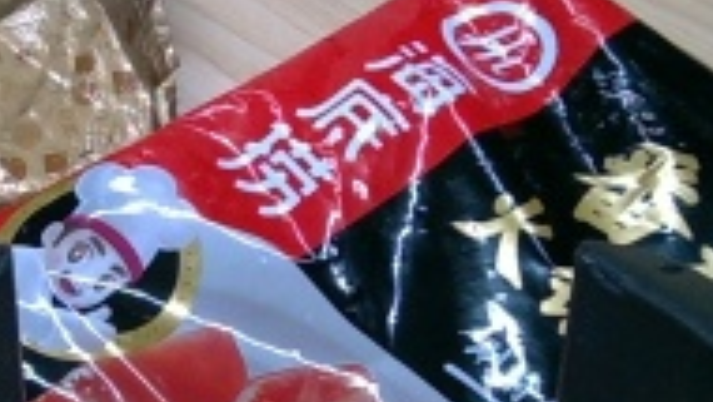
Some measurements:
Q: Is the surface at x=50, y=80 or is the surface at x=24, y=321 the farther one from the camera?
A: the surface at x=50, y=80
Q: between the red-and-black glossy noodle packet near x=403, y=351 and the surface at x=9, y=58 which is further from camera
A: the surface at x=9, y=58
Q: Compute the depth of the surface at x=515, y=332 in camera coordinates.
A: roughly 0.153m
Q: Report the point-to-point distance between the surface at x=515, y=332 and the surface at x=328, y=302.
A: roughly 0.034m
